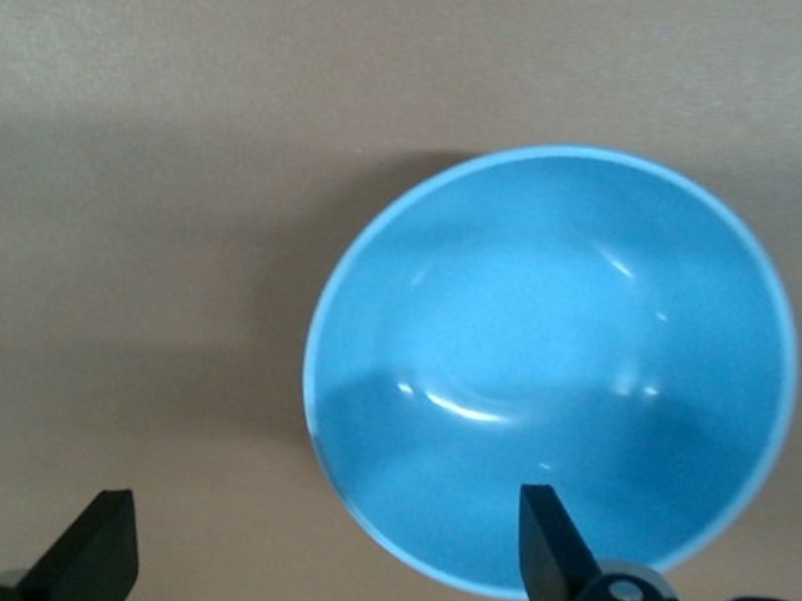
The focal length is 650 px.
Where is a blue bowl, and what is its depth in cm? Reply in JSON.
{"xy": [561, 318], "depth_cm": 22.5}
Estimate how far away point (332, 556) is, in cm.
25.5
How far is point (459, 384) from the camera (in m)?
0.23
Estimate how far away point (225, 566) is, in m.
0.26
